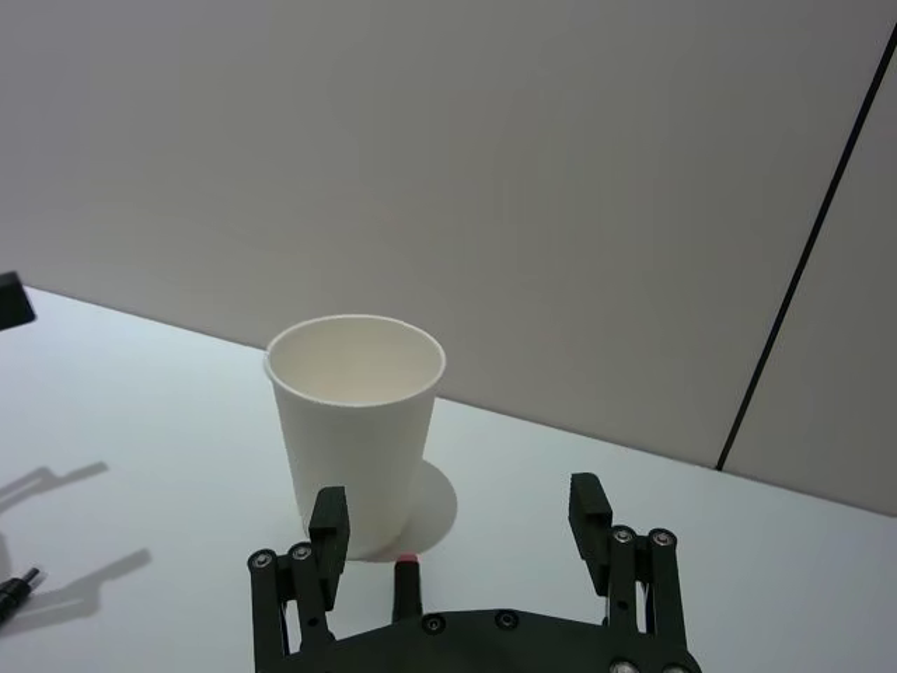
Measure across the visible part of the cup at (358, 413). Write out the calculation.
Real size ≈ 13.3 cm
Edges: (351, 314), (369, 561)
Size in the image = √((369 - 351)² + (561 - 314)²) = 248 px
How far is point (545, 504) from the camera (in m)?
0.337
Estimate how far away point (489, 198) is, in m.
0.348
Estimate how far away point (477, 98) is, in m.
0.324
